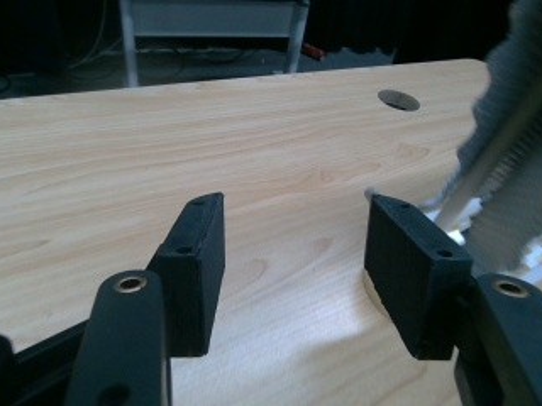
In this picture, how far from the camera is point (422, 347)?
76 millimeters
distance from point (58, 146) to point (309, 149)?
204 millimeters
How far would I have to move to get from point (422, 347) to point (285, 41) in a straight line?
2212 millimeters
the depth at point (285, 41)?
2076 millimeters
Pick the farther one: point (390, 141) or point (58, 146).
point (390, 141)
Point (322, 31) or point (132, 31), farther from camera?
point (322, 31)
